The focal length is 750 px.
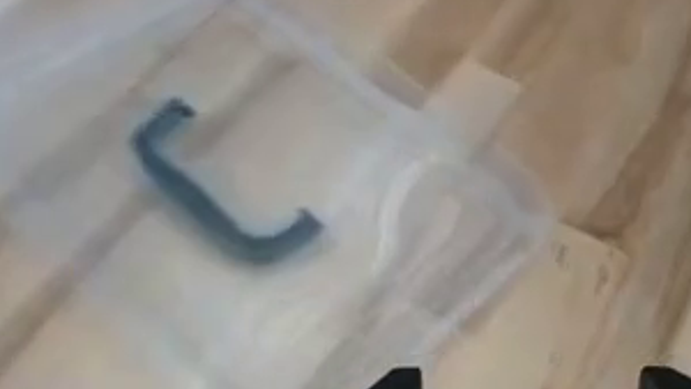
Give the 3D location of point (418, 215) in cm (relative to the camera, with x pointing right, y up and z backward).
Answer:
(3.7, -1.1, -37.0)

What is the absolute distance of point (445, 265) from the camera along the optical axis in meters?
0.35

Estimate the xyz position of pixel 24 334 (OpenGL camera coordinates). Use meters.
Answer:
(-0.132, -0.059, -0.322)

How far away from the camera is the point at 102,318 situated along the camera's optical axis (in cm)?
32.8

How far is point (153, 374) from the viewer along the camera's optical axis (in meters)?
0.31

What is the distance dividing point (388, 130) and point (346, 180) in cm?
4.2

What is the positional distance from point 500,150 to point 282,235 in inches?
5.06

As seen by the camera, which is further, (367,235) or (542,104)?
(542,104)

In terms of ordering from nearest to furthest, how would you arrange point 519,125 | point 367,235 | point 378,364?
point 378,364, point 367,235, point 519,125

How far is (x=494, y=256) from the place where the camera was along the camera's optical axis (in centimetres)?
35.7

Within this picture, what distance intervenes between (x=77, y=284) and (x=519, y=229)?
0.21m

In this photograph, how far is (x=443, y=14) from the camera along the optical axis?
46.6 cm

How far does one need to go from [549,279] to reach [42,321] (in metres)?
0.23

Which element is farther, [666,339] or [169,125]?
[169,125]

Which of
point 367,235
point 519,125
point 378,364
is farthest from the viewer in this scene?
point 519,125

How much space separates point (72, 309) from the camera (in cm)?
33.0

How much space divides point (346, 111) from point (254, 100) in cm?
4.9

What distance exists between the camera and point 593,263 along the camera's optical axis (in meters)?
0.36

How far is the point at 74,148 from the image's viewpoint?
15.16 inches

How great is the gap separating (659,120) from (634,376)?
0.17 m

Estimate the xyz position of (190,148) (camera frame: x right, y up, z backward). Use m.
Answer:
(-0.075, 0.022, -0.389)

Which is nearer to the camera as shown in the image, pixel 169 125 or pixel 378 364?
pixel 378 364

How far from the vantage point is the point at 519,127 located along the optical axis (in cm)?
41.1
